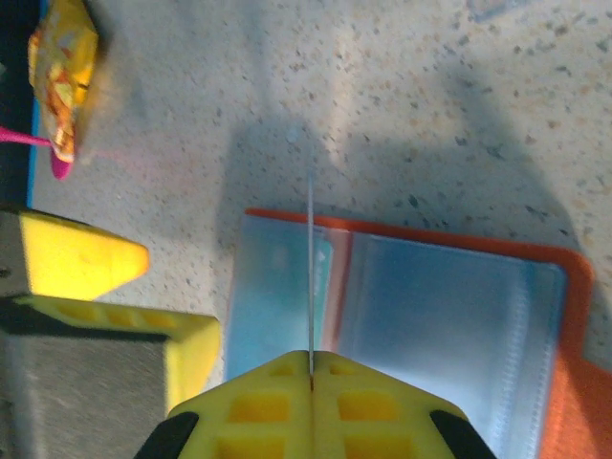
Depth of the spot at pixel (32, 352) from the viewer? ~0.082 m.
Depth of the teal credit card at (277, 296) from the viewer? ~0.167 m.
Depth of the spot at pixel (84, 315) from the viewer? ~0.100 m.
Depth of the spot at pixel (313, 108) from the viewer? ~0.173 m.
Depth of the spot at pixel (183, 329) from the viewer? ~0.116 m.
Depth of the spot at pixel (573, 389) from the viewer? ~0.103 m.
